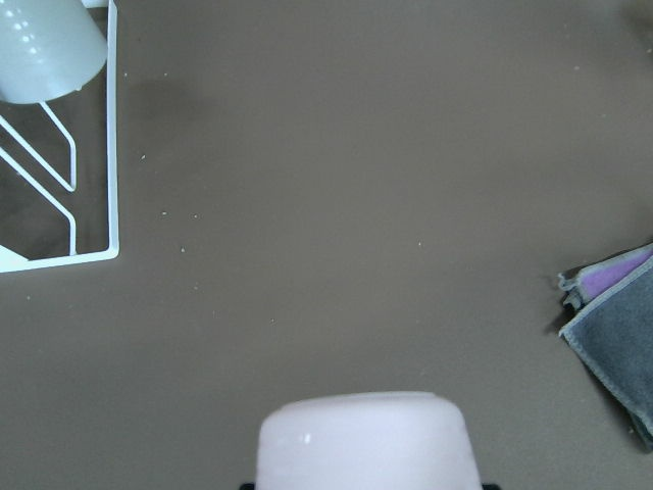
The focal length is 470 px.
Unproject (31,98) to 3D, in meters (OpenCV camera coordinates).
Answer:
(-0.165, -0.081, 0.262)

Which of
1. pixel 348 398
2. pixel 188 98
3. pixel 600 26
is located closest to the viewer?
pixel 348 398

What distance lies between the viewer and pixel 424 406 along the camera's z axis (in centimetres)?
11.0

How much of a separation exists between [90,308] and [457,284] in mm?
260

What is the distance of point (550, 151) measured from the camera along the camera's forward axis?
0.382 m

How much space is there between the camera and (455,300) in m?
0.341

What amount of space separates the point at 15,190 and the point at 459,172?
1.102ft

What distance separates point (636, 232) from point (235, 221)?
0.308 meters

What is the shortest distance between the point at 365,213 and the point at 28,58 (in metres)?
0.230

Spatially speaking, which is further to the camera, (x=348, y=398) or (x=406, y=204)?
(x=406, y=204)

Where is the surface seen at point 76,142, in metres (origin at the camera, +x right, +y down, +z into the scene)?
(-0.193, -0.078, 0.361)

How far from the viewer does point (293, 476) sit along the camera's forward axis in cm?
10.4

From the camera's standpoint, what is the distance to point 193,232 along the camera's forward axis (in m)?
0.346

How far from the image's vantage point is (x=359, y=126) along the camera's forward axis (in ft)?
1.248

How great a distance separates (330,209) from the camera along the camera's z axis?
14.07 inches

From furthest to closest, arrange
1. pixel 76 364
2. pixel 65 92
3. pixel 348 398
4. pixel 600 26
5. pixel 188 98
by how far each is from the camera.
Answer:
pixel 600 26
pixel 188 98
pixel 76 364
pixel 65 92
pixel 348 398

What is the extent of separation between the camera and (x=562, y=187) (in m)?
0.373

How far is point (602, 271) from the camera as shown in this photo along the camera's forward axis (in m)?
0.348

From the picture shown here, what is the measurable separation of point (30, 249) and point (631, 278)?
1.426 ft

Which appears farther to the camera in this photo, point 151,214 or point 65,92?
point 151,214

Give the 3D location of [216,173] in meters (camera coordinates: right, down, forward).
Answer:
(-0.085, -0.054, 0.361)

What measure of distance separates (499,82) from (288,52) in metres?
0.180

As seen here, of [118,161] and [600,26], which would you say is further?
[600,26]
